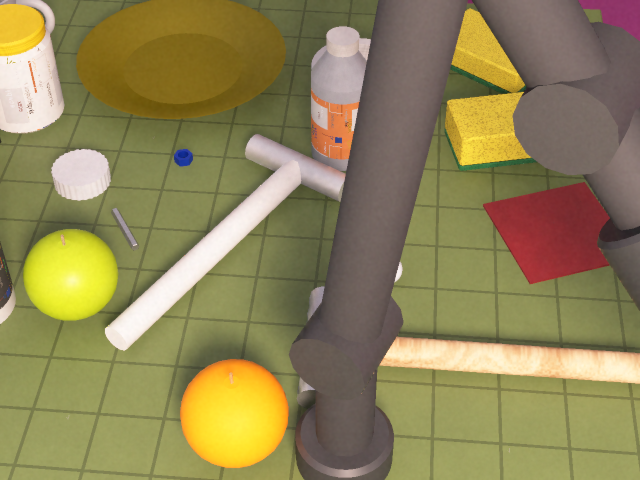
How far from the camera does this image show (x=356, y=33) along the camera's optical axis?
3.331ft

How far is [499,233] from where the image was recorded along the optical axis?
1027 mm

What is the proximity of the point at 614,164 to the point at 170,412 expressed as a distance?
17.70 inches

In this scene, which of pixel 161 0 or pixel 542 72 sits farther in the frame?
pixel 161 0

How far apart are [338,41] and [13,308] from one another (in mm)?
373

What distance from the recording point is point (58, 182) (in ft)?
3.454

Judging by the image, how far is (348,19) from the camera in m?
1.275

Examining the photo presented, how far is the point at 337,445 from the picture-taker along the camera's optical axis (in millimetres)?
804

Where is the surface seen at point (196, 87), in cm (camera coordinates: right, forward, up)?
(-13.1, 117.8, 16.2)

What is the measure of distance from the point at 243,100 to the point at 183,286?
10.14 inches

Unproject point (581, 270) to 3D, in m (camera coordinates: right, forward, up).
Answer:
(0.233, 0.991, -0.027)

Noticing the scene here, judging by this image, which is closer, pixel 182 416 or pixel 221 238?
pixel 182 416

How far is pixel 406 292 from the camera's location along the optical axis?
0.975 metres

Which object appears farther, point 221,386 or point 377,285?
point 221,386

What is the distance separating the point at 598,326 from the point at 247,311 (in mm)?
301

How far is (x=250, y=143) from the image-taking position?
1082mm

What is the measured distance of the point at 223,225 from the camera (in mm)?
999
